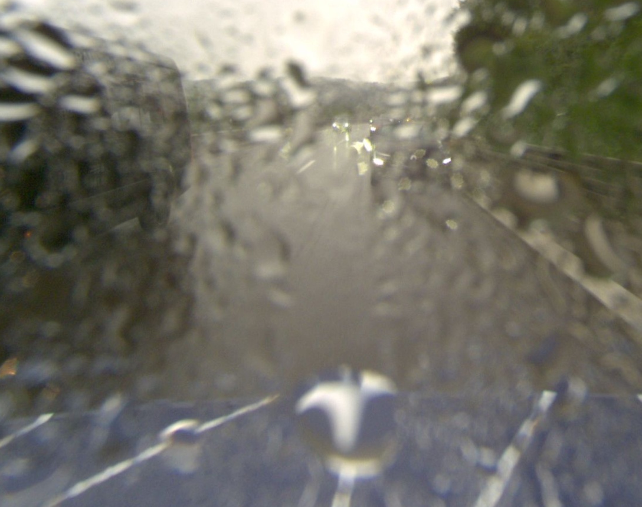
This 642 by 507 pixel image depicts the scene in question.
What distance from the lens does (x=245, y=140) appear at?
103ft

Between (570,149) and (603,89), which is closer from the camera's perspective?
(570,149)

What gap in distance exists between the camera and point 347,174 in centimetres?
1485

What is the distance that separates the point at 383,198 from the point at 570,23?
32.5ft

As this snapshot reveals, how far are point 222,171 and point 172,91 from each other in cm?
875

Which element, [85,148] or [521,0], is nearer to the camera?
[85,148]

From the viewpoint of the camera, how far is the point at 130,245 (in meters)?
7.71

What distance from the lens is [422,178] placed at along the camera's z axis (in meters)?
12.3

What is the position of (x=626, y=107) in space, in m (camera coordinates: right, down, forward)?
(6.64, -3.09, 10.69)

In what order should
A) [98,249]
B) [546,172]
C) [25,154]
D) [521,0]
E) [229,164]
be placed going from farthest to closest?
[521,0] > [229,164] > [546,172] > [98,249] > [25,154]

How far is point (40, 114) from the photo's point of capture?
16.8ft

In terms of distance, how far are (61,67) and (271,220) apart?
416cm

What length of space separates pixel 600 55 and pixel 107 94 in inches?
544

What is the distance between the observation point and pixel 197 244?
303 inches

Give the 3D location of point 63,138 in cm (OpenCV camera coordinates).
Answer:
(-252, -116, 544)

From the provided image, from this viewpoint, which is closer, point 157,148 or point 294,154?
point 157,148

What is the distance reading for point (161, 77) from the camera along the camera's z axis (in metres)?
7.57

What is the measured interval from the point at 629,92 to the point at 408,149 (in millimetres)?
5192

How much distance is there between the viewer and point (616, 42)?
14.0 m

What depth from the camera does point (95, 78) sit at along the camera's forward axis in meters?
6.20

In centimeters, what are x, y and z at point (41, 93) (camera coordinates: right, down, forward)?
(-262, -153, 512)

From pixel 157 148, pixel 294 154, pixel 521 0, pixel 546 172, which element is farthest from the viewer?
pixel 521 0

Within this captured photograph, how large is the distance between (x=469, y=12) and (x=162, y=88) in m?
61.1
